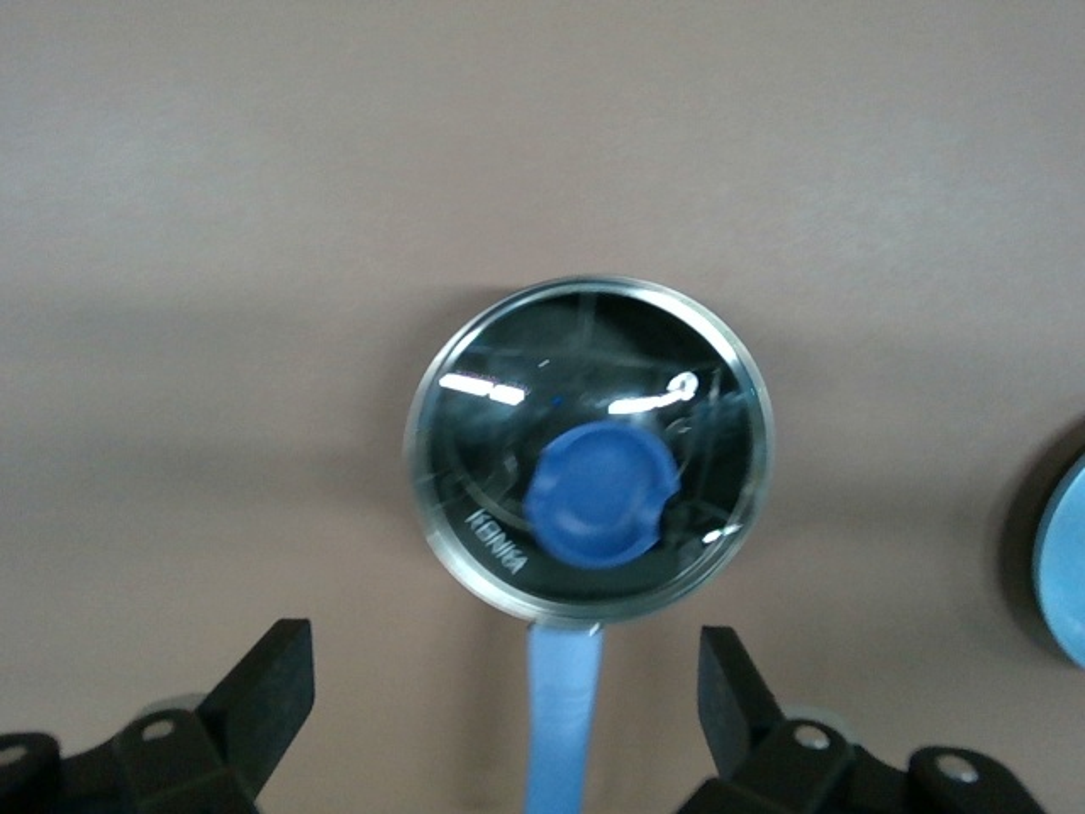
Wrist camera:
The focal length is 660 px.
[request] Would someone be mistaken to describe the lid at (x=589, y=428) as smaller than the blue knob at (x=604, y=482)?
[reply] yes
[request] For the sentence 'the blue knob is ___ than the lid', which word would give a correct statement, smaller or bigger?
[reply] smaller
